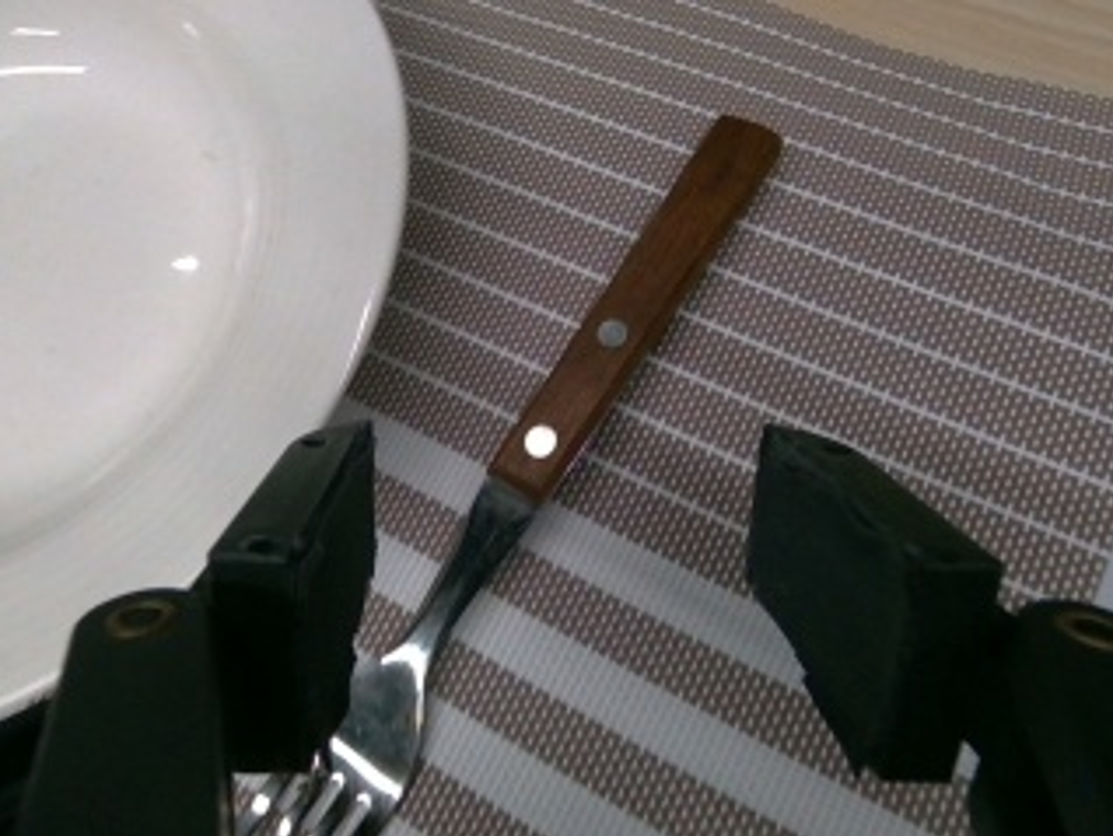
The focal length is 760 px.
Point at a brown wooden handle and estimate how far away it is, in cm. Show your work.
Location: (722, 173)
Opposite edges: (608, 288), (667, 326)
Size in pixels = sqrt((667 - 608)^2 + (326 - 288)^2) = 70 px
Physical size ≈ 1.5 cm
Distance from the camera = focal length * physical size / size in pixels = 760 * 1.5 / 70 = 16.3 cm
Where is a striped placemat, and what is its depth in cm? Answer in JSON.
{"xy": [939, 313], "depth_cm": 16.3}
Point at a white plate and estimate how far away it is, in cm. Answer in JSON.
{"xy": [78, 183], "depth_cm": 20.0}
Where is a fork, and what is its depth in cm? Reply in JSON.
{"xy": [337, 799], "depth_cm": 15.0}
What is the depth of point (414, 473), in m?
0.168
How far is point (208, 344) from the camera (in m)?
0.176
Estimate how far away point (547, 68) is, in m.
0.196
